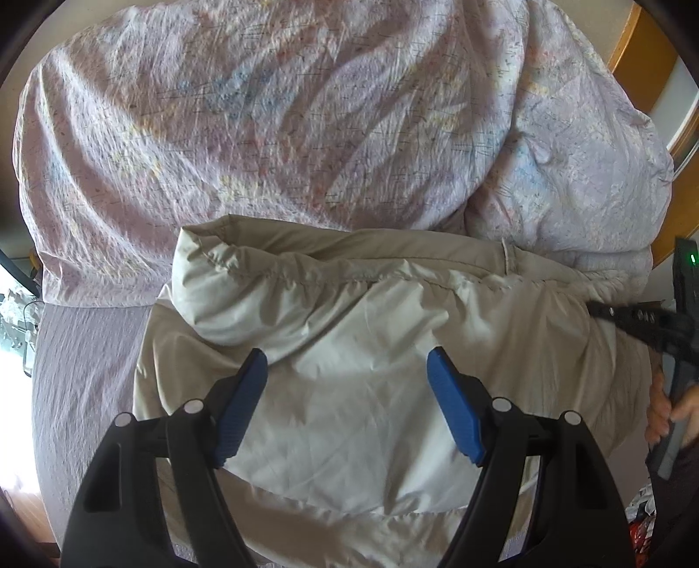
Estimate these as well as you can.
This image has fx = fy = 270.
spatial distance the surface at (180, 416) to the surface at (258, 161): 7 inches
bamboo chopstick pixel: bamboo chopstick not found
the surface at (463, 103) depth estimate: 7 inches
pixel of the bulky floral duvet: (271, 117)
